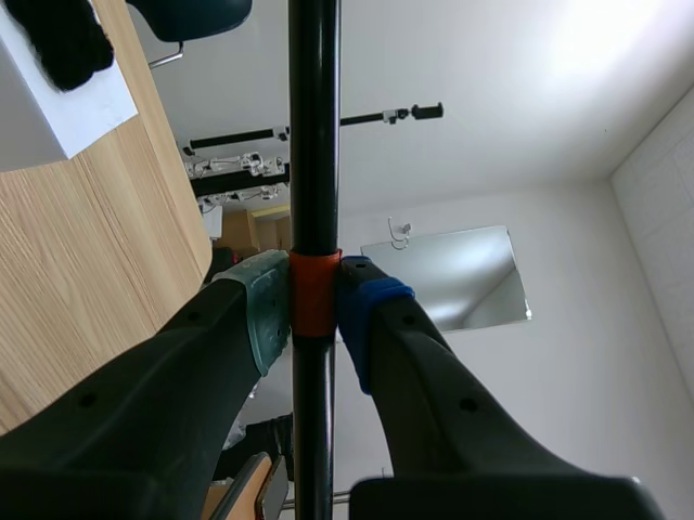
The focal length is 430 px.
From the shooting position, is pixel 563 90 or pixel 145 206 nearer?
pixel 145 206

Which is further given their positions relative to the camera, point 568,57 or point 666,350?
point 666,350

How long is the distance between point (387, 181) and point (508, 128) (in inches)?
26.86

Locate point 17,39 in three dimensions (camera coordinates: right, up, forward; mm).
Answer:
(-178, 116, 222)

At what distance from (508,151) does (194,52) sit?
1.576m

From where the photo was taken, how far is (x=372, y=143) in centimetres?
206.6

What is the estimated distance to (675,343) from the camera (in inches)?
89.23

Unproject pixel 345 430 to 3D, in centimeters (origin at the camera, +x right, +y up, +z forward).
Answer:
(-4.9, -99.1, 241.7)

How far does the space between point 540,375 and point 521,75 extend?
157.1 centimetres

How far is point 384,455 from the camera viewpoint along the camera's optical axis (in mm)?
2348

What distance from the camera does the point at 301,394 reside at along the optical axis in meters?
0.122

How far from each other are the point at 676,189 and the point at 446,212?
1.180 m

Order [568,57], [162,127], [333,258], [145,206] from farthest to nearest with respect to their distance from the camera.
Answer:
1. [568,57]
2. [162,127]
3. [145,206]
4. [333,258]

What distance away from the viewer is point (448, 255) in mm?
2588

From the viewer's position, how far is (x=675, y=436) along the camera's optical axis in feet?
7.214

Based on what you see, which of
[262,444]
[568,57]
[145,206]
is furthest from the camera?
[262,444]

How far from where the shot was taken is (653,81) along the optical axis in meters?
1.852

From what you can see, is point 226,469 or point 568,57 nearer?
point 568,57

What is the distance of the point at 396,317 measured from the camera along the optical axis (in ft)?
0.290

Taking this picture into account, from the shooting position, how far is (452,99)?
1.830 m

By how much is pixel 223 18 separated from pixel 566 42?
1.353 meters

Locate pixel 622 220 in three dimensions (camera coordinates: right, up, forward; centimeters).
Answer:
(161.3, 22.2, 251.8)

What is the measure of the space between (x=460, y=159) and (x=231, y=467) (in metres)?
1.924
